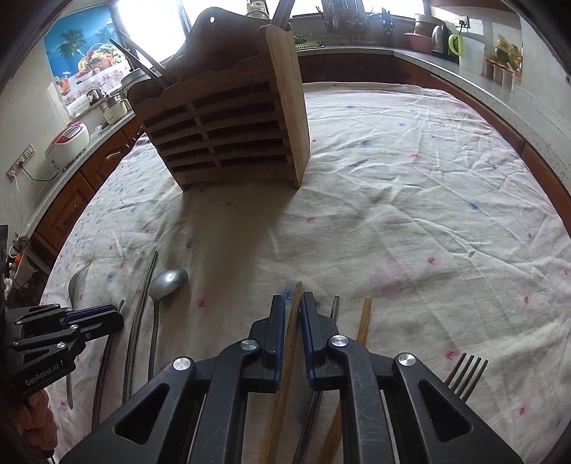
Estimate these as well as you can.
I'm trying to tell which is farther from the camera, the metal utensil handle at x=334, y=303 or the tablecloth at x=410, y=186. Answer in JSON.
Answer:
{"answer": "tablecloth"}
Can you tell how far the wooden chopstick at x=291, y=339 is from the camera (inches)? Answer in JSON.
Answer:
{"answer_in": 4.5}
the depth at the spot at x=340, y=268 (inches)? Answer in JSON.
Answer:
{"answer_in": 5.3}
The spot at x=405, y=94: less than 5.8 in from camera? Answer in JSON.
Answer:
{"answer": false}
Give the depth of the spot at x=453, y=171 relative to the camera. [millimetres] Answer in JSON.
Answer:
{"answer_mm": 168}
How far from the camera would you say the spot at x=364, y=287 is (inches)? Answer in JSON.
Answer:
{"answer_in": 4.9}
